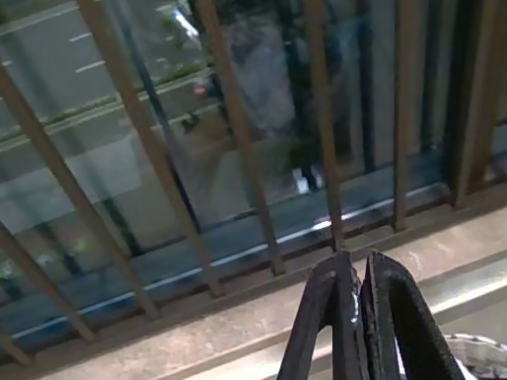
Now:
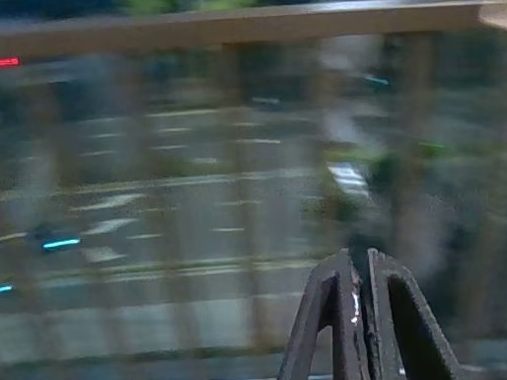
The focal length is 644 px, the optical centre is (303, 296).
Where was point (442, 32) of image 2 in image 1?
out of view
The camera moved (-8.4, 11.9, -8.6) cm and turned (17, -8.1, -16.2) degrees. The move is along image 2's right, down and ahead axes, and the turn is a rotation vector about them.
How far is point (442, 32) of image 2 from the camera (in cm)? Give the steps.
In image 1: out of view, so can't triangulate
Depth by eye ≈ 83.4 cm
